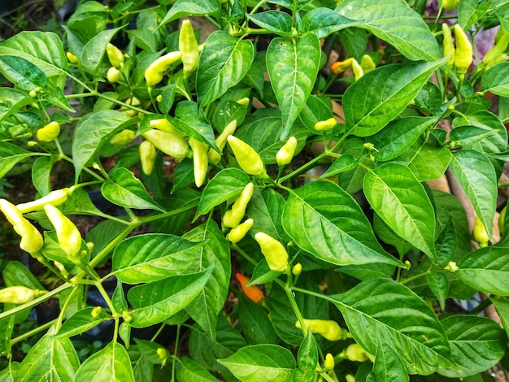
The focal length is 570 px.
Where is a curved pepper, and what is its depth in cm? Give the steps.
Position in the image: (189, 48)
Opposite edges: (186, 19), (190, 72)
Apparent size = √((190 - 186)² + (72 - 19)²) = 53 px
Physical size ≈ 3.5 cm
Depth = focal length · physical size / apparent size = 570 · 3.5 / 53 = 37.6 cm
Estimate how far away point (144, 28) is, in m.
0.472
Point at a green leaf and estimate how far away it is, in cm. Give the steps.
Position in the image: (216, 279)
Opposite edges: (209, 336), (212, 220)
Apparent size = √((212 - 209)² + (336 - 220)²) = 116 px
Physical size ≈ 7.4 cm
Depth = focal length · physical size / apparent size = 570 · 7.4 / 116 = 36.4 cm
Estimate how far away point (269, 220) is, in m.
0.370
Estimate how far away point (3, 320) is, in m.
0.368
